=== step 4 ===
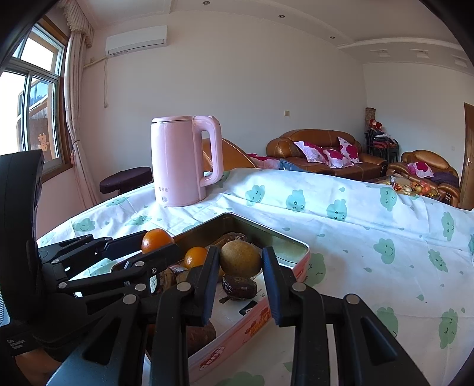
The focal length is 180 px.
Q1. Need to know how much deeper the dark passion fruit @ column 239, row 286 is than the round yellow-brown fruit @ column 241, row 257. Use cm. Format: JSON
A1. {"answer_cm": 6}

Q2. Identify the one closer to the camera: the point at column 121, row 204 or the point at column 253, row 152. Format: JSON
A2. {"answer": "point at column 121, row 204"}

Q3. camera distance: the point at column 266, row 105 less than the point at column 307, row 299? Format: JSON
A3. {"answer": false}

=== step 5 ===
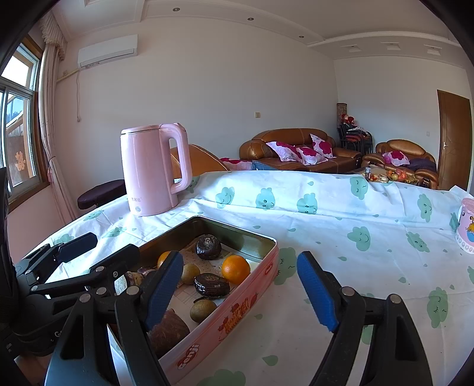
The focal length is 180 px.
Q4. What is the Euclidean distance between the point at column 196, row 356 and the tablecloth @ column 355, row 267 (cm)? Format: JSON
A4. {"answer_cm": 22}

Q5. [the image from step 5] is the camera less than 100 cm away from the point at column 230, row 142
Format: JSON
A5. {"answer": false}

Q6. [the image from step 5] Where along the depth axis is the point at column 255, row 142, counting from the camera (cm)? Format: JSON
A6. {"answer_cm": 242}

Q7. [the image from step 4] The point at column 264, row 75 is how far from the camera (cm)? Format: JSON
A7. {"answer_cm": 212}

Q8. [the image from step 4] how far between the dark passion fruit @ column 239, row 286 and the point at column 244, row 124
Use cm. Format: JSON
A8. {"answer_cm": 241}

